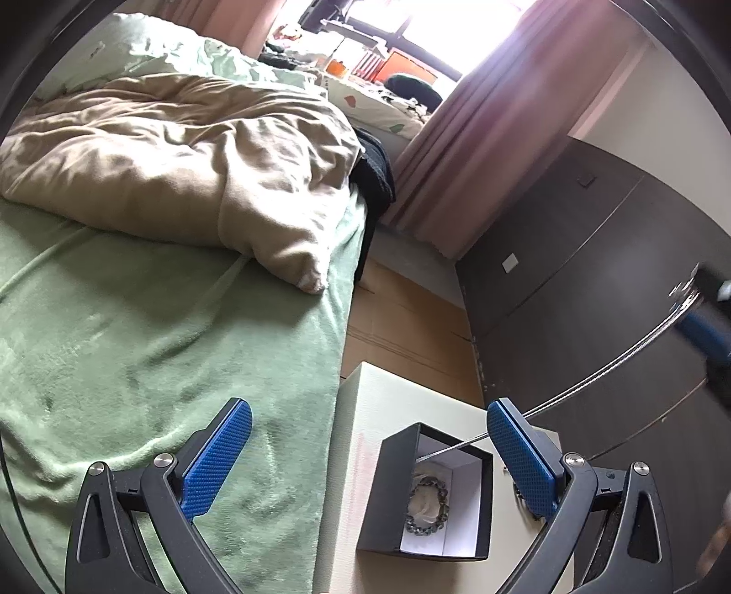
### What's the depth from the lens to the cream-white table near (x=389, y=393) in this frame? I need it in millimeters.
Around 307 millimeters.

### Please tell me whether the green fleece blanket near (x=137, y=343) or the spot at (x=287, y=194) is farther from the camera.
It would be the spot at (x=287, y=194).

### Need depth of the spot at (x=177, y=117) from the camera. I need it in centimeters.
Roughly 36.8 centimeters.

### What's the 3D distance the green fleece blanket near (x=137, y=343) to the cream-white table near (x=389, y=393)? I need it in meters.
About 0.263 meters apart.

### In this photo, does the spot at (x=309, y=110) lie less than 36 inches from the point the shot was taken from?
Yes.

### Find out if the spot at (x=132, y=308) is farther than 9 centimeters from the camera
Yes.

